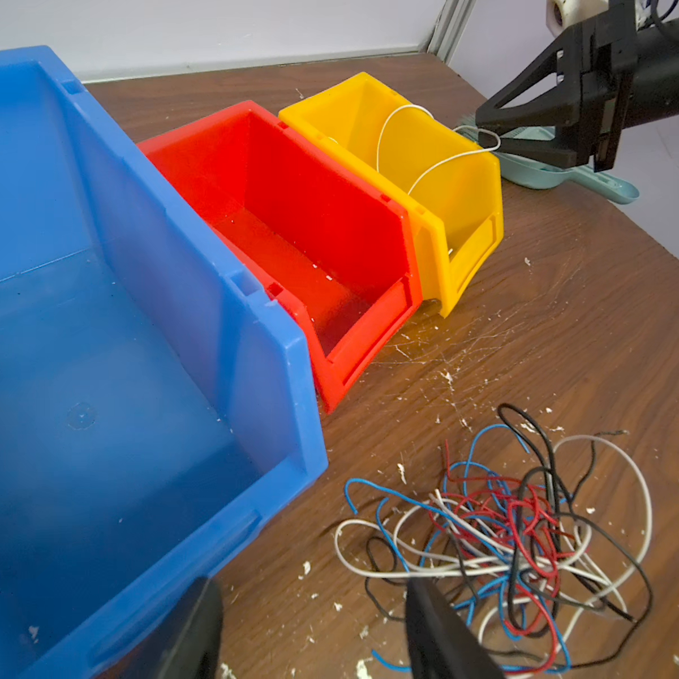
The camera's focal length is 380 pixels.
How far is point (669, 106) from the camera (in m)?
0.26
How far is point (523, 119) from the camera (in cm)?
30.1
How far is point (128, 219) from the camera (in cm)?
20.2
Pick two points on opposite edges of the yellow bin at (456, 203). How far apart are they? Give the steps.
Actual size ≈ 18.5 cm
Opposite edges: (342, 82), (485, 259)
Apparent size = sqrt((485 - 342)^2 + (259 - 82)^2) = 228 px
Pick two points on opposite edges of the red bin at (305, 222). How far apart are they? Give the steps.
Actual size ≈ 18.8 cm
Opposite edges: (223, 110), (387, 340)
Apparent size = sqrt((387 - 223)^2 + (340 - 110)^2) = 282 px
